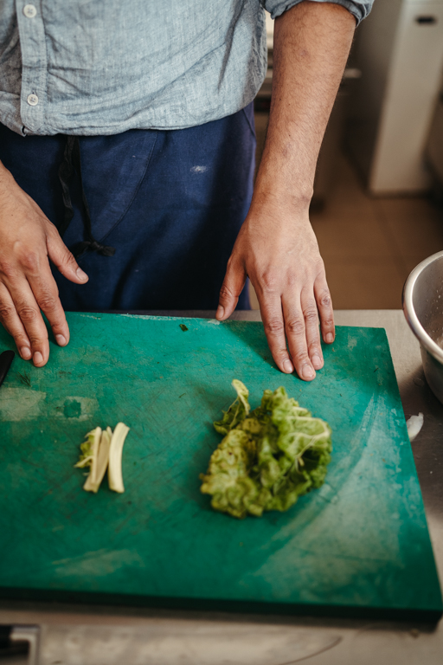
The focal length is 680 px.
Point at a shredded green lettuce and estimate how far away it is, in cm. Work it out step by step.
Position in the image: (266, 455)
Opposite edges: (214, 507), (307, 410)
Span in pixels = sqrt((307 - 214)^2 + (507 - 410)^2) = 134 px
Physical span: about 13.0 cm
Distance from the camera = focal length * physical span / span in pixels = 680 * 13.0 / 134 = 66.0 cm
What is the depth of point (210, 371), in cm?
78.5
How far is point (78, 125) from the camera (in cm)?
81.4
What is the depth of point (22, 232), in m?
0.767
